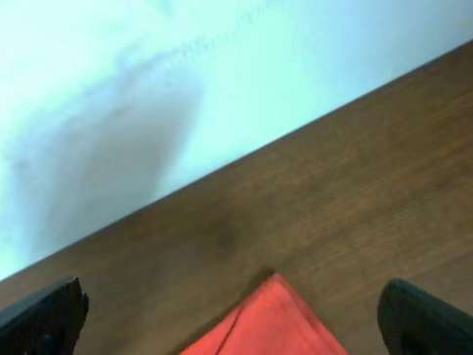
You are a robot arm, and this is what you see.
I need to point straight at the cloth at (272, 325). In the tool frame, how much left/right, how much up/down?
Move the gripper 2.8 cm to the right and 11.6 cm down.
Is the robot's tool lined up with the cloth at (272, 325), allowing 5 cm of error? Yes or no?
No.
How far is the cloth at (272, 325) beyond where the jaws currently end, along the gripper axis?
About 8.8 cm along the axis.
